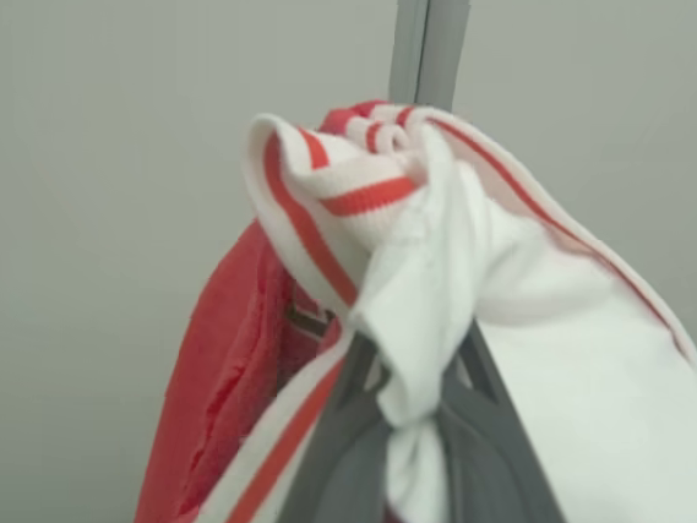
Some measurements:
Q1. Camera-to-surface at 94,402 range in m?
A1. 0.653

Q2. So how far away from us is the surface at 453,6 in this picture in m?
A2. 0.534

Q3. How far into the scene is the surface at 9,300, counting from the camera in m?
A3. 0.576

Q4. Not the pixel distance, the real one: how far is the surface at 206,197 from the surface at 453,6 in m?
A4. 0.281

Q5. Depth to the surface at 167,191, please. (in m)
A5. 0.557

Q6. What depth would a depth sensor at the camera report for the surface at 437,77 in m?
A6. 0.562

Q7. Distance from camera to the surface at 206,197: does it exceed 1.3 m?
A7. no

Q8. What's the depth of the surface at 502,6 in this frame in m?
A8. 0.540

